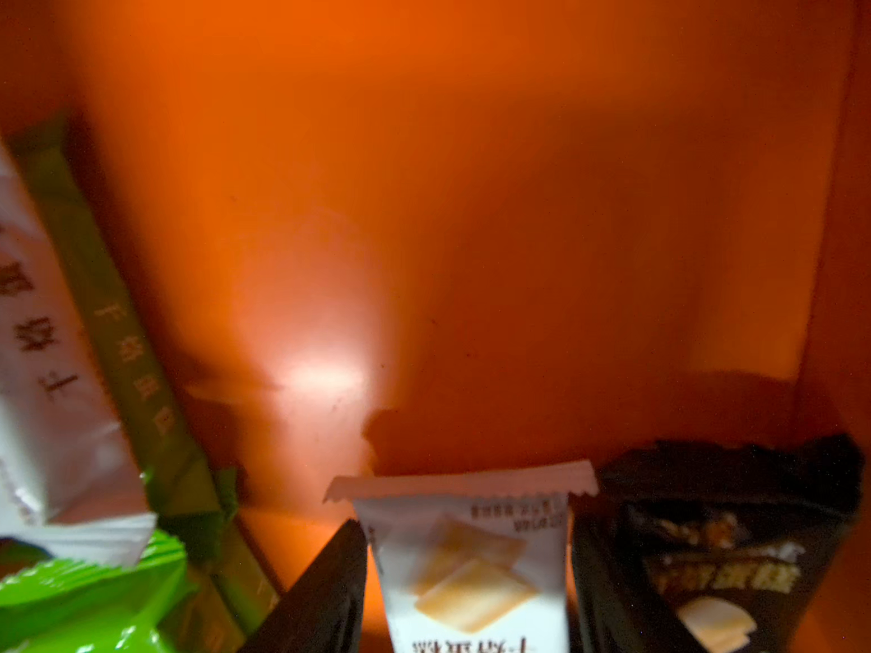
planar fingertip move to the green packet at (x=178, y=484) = left 6.1 centimeters; up 2.5 centimeters
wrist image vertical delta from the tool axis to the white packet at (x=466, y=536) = up 1.3 centimeters
